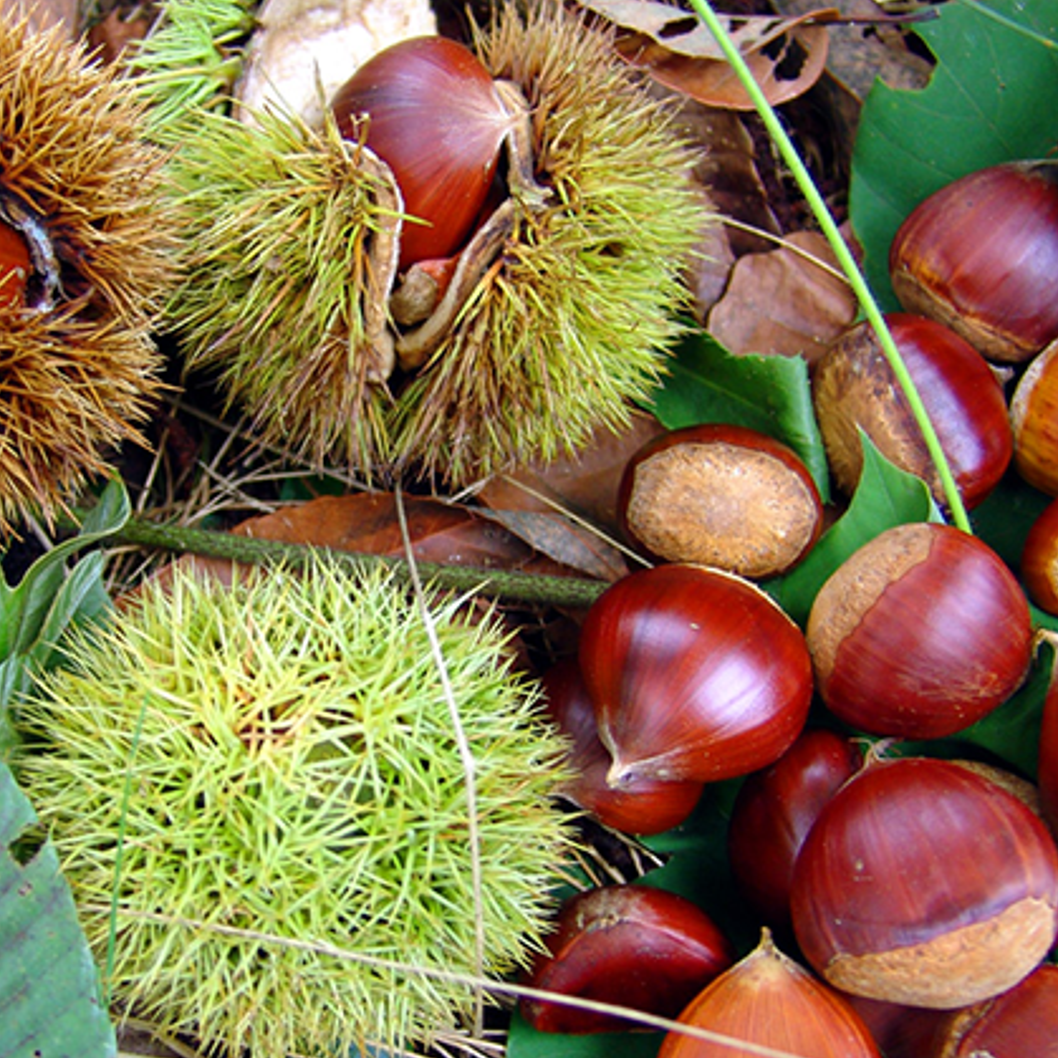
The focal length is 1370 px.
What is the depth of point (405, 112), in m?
0.167
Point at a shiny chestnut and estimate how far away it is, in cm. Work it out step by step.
Location: (693, 675)
Endpoints: (582, 627), (804, 723)
Apparent span = √((804 − 582)² + (723 − 627)²) = 242 px
Actual span ≈ 3.0 cm
Depth = focal length × actual span / apparent span = 1370 × 3.0 / 242 = 17.0 cm
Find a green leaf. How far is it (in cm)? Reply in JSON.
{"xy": [991, 127], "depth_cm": 20.6}
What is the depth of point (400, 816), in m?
0.151
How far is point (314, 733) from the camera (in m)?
0.151
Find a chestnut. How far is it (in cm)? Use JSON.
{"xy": [925, 885], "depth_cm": 16.0}
